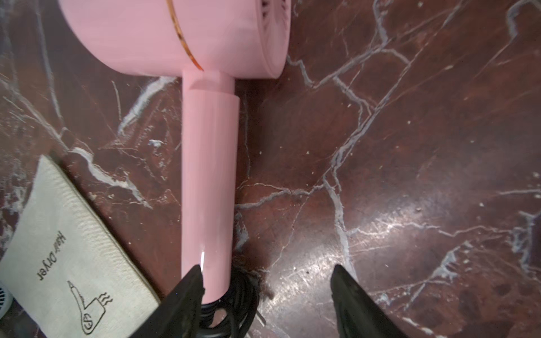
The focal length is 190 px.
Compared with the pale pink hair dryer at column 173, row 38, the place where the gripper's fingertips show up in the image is lower.
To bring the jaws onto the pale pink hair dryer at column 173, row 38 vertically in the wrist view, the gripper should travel 9.9 cm up.
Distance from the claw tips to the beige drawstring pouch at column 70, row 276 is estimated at 28.5 cm.
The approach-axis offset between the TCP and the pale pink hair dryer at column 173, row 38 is 4.5 cm.
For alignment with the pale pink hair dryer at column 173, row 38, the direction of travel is left.
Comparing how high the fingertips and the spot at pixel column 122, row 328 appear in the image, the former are higher.
